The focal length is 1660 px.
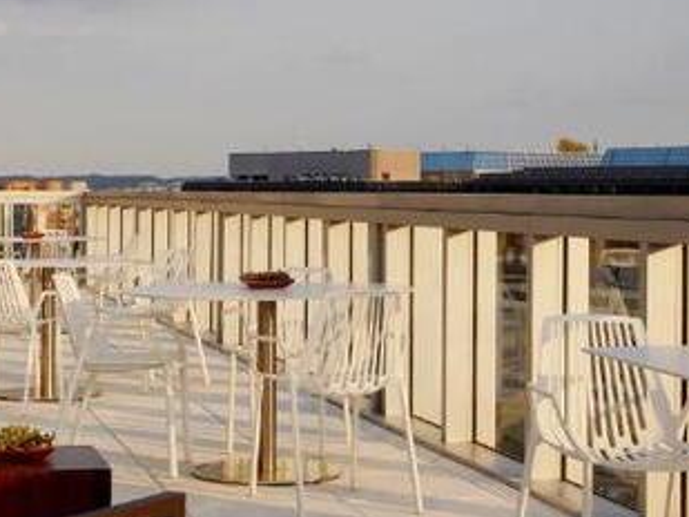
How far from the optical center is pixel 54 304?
8238mm

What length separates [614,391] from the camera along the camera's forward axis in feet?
14.0

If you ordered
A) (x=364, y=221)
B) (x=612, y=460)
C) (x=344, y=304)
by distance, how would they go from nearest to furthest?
(x=612, y=460) → (x=344, y=304) → (x=364, y=221)

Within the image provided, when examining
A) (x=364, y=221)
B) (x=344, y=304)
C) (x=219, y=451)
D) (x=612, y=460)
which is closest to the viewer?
(x=612, y=460)

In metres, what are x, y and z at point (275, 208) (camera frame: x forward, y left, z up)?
(9.46, 0.40, 0.29)

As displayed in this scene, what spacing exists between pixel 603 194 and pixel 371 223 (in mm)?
2486

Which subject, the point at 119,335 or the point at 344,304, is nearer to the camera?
the point at 344,304

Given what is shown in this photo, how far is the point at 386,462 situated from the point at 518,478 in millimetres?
593

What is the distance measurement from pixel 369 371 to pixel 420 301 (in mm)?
2019

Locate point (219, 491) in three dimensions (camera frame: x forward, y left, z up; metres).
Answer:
(5.73, 0.43, -0.80)

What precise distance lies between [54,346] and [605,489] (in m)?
3.45

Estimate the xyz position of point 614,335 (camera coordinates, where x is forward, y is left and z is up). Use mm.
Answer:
(4434, -710, -202)

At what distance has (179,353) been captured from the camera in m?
6.32

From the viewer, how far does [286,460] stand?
20.8ft

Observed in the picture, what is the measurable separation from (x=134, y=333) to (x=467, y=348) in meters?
2.88

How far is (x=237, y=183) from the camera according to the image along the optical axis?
1244 centimetres

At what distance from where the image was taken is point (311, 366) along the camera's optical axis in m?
5.46

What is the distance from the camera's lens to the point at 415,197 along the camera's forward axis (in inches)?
288

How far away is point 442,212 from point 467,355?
0.61 m

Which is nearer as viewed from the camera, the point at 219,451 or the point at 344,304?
the point at 344,304

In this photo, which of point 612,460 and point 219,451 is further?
point 219,451

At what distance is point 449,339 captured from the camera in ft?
23.0

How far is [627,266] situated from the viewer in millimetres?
5236
